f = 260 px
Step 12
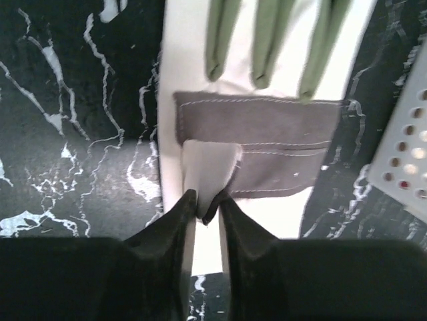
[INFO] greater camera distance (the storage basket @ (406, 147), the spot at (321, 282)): The storage basket @ (406, 147)
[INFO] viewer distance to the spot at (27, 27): 5.0 in
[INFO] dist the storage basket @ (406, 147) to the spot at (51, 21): 10.7 in
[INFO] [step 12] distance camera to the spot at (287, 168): 8.4 in
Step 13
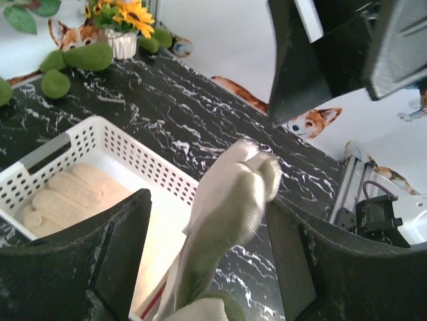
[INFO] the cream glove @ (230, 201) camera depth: 4.0 in
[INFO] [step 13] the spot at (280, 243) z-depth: 4.5 in
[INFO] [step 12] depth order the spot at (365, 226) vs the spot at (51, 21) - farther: The spot at (365, 226)
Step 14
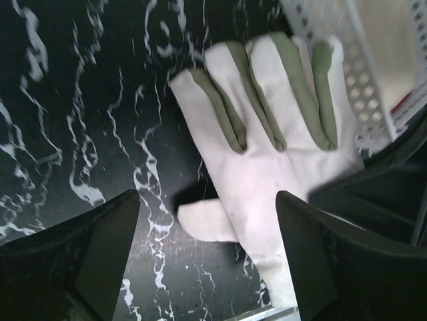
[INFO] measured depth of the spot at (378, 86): 10.0 in
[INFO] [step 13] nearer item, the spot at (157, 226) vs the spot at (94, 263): The spot at (94, 263)
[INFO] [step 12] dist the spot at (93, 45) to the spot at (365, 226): 12.7 in
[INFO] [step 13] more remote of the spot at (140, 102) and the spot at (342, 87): The spot at (140, 102)
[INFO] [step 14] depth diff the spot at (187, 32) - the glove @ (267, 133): 1.8 in
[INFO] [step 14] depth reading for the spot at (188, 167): 10.7 in
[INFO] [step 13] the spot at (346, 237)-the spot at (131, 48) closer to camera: The spot at (346, 237)
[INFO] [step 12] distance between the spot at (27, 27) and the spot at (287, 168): 7.5 in
